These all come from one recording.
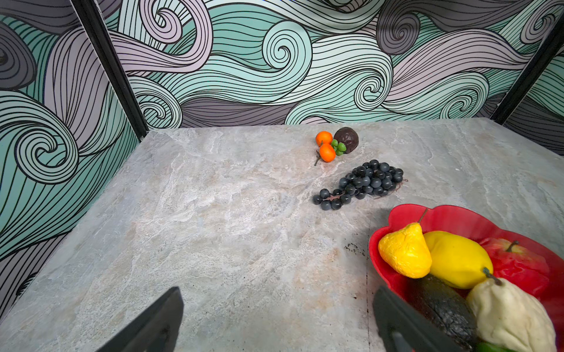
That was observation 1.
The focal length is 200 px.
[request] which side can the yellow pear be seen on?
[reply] Right.
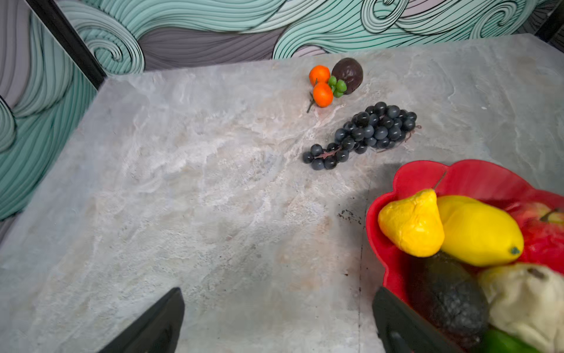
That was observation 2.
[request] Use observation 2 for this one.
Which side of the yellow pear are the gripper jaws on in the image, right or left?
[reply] Left.
